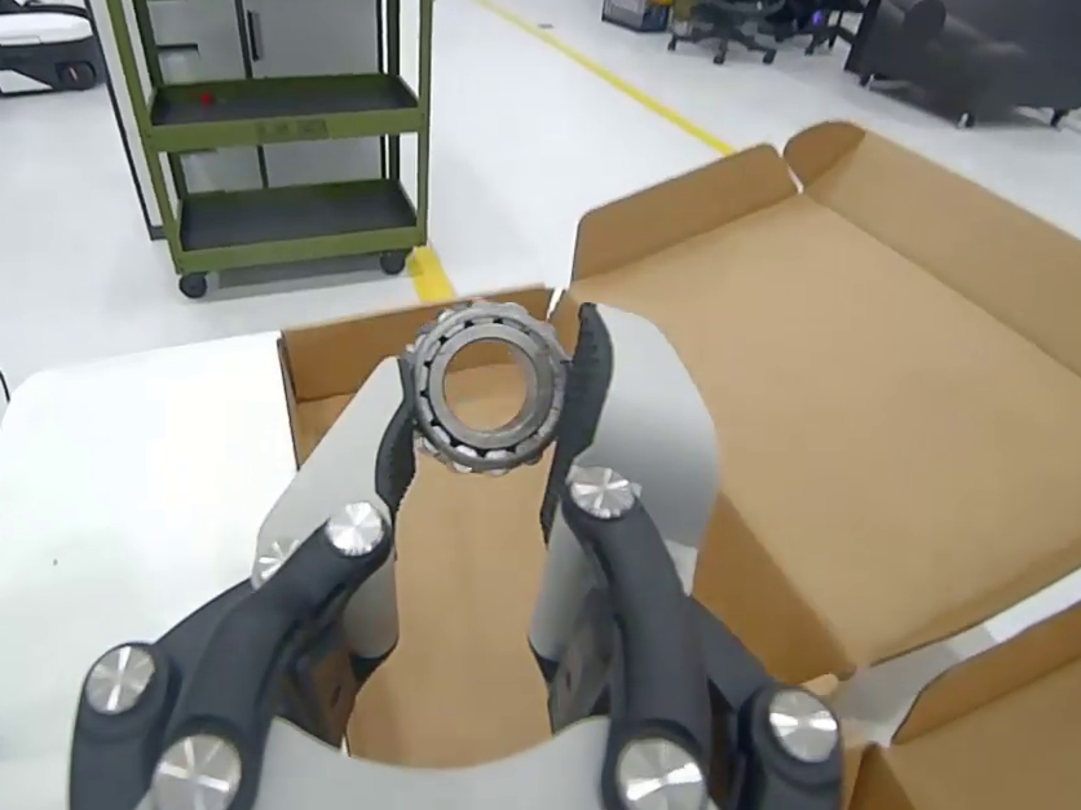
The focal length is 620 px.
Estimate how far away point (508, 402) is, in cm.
46.3
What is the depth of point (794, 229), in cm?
44.6
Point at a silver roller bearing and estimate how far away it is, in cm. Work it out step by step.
Location: (468, 448)
Endpoints: (487, 302), (487, 473)
Apparent size = 473 − 302 = 171 px
True size ≈ 3.4 cm
Depth = focal length × true size ÷ apparent size = 620 × 3.4 ÷ 171 = 12.3 cm
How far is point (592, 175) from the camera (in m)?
2.069
